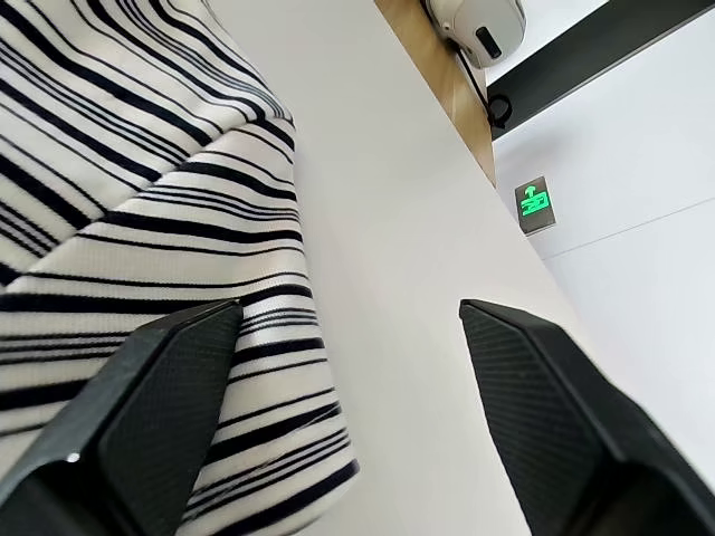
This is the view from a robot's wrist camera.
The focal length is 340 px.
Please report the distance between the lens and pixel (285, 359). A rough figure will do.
10 cm.
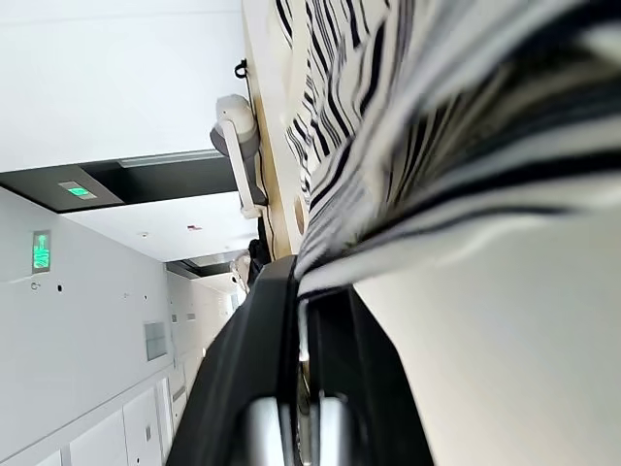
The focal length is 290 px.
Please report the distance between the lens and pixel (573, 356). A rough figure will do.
8 cm.
